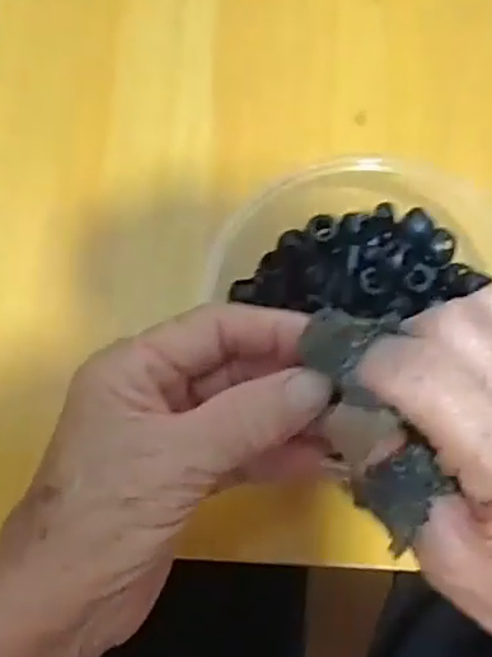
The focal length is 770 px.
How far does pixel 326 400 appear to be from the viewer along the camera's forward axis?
0.249 meters

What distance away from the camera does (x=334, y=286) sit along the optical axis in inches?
14.13

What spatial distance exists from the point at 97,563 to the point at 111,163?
0.834ft

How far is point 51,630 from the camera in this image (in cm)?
22.3

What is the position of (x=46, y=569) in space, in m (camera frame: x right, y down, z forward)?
(-0.057, 0.070, 0.219)

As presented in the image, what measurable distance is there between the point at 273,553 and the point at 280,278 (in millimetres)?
170

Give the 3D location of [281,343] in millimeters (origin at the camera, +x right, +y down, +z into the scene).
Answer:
(13, 6, 266)

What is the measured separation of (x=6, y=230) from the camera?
1.314ft

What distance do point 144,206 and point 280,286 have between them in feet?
0.324

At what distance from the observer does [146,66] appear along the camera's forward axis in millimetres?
437

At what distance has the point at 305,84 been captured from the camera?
1.416 ft

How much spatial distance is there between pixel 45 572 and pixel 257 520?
0.774ft

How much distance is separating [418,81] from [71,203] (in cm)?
19.9

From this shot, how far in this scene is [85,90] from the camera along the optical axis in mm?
431

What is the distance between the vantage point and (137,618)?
0.824 feet

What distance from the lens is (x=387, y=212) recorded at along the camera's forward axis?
1.190ft

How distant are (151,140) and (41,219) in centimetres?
7.4

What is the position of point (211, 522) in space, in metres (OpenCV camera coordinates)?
(-0.019, 0.112, 0.434)
